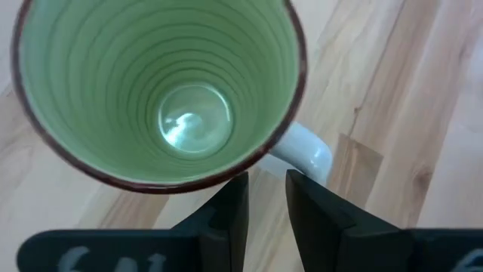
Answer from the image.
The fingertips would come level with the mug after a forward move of 4.8 cm.
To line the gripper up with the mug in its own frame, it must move 3.7 cm up.
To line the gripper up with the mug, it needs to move 5.9 cm to the left.
